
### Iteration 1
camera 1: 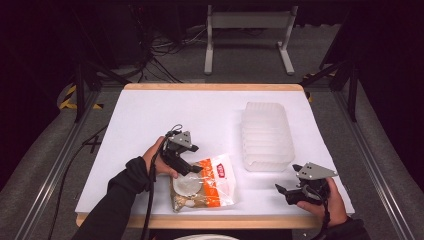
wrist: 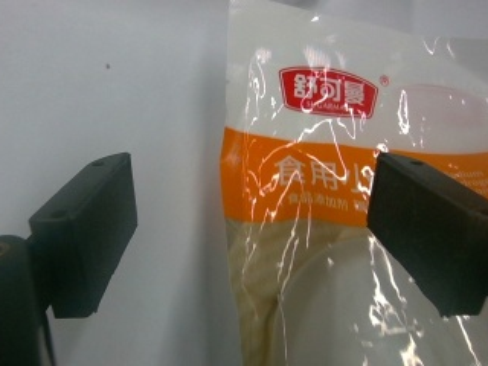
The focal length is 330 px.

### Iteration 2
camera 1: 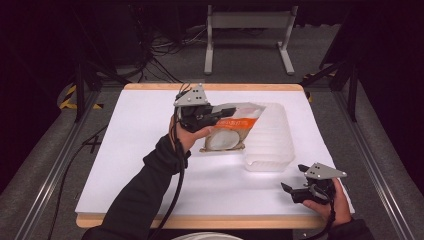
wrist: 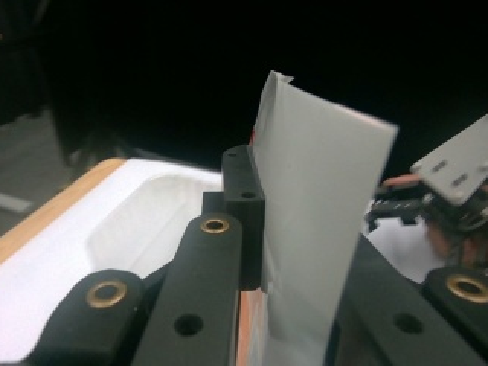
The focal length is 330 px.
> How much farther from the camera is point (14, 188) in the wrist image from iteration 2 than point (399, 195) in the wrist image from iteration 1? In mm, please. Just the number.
1513
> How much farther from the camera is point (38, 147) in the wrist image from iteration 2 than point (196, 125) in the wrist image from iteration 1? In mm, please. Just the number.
1831
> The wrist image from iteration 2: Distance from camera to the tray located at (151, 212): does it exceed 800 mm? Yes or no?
no
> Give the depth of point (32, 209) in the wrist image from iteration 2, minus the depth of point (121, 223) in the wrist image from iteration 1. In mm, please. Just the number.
1357
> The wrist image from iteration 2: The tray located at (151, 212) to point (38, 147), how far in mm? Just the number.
2018
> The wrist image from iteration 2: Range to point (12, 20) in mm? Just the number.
2200
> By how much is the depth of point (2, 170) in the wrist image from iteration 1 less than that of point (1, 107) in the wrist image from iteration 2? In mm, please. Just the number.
2020
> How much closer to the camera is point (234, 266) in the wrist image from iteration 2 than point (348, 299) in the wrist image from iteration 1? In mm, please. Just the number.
68
